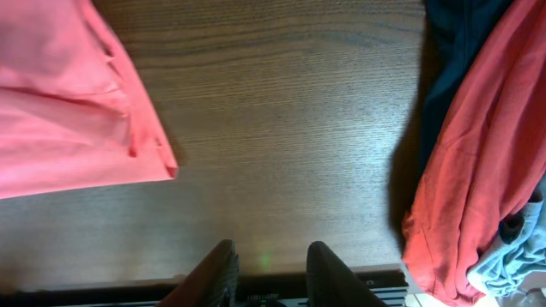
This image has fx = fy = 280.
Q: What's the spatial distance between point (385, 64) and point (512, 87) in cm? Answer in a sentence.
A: My estimate is 8.7cm.
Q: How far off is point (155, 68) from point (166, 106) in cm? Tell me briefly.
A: Roughly 3.5cm.
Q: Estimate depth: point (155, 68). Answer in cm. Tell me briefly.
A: Roughly 22.7cm.
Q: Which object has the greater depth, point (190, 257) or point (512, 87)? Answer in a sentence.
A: The more distant is point (190, 257).
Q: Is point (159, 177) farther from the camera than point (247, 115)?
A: yes
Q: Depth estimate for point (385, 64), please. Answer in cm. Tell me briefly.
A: Somewhere near 22.5cm.
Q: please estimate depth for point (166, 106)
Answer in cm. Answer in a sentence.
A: It's 24.7cm away.
